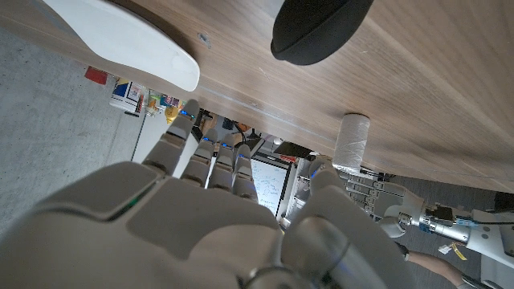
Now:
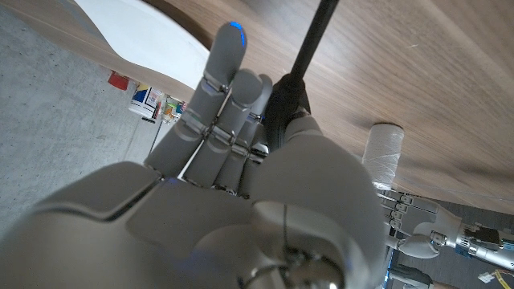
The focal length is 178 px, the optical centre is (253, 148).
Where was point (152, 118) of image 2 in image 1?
[136, 112]
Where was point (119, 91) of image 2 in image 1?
[97, 86]
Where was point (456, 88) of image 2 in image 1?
[403, 85]
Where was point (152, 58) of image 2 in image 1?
[132, 56]
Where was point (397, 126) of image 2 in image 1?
[363, 116]
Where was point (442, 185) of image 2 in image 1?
[410, 164]
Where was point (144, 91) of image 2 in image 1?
[125, 84]
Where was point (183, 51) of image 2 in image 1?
[163, 51]
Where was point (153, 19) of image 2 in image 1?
[131, 23]
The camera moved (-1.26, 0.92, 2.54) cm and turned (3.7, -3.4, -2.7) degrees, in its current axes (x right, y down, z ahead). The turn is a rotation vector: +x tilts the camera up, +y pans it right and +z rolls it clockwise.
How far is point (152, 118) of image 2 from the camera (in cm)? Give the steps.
Same point in image 1: (136, 112)
Lens distortion: small
Corrected for the turn = (136, 112) rotated by (-3.7, 3.4, 2.7) degrees = (153, 120)
Parallax in y = 120 - 118 = 2 px, too small to triangulate
Estimated depth ≈ 109.2 cm
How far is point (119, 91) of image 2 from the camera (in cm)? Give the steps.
Same point in image 1: (97, 86)
Lens distortion: small
Corrected for the turn = (97, 86) rotated by (-3.7, 3.4, 2.7) degrees = (120, 95)
Parallax in y = 95 - 91 = 4 px, too small to triangulate
Estimated depth ≈ 103.5 cm
